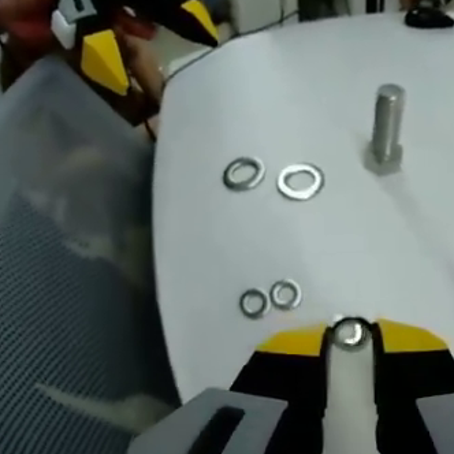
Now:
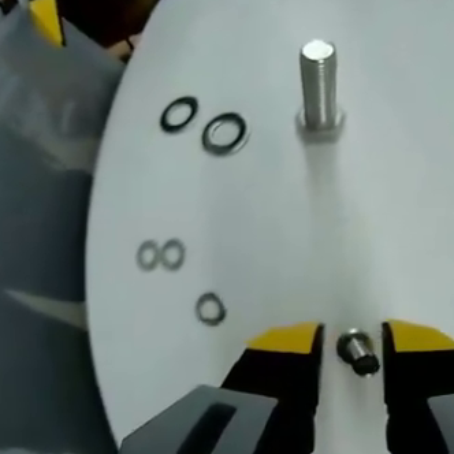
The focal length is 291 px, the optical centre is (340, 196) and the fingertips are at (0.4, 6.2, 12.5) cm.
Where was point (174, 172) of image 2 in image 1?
[258, 223]
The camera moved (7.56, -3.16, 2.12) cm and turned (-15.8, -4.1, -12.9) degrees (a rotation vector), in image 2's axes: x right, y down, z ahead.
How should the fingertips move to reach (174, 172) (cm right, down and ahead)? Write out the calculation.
In image 1: (258, 223)
Lens distortion: too large to triangulate
Depth: about 17.8 cm
Right of the camera: about -11.6 cm
Down from the camera: about -1.7 cm
Offset = (right, down, depth) - fingertips = (-11.6, -1.7, 17.8) - (0.4, 6.2, 12.5) = (-12.0, -7.9, 5.3) cm
Between the fingers? no
